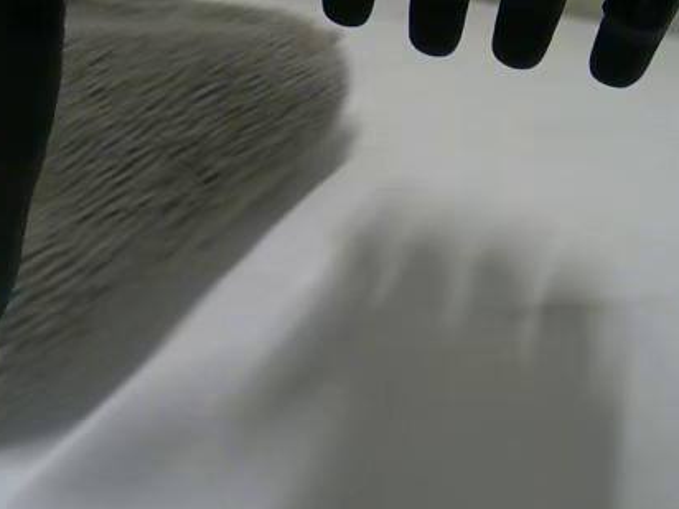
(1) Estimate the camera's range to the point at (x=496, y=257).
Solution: 9.1 inches
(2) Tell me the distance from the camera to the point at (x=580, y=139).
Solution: 13.2 inches
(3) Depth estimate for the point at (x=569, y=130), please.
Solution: 13.5 inches
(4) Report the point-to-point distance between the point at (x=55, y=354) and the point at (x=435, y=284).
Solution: 4.6 inches
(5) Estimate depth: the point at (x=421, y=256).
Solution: 8.9 inches
